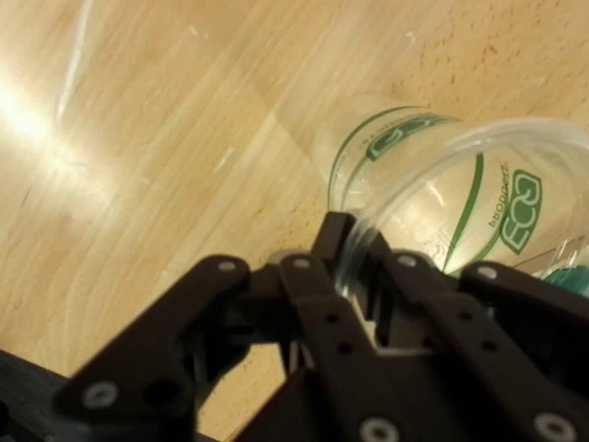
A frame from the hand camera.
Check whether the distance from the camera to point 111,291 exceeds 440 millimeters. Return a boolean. false
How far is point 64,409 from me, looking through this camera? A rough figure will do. ~75 millimeters
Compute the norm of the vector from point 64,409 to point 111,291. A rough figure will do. ~217 millimeters
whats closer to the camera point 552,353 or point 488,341 point 488,341
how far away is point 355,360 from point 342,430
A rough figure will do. ~16 millimeters
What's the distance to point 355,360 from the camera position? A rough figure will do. ~83 millimeters
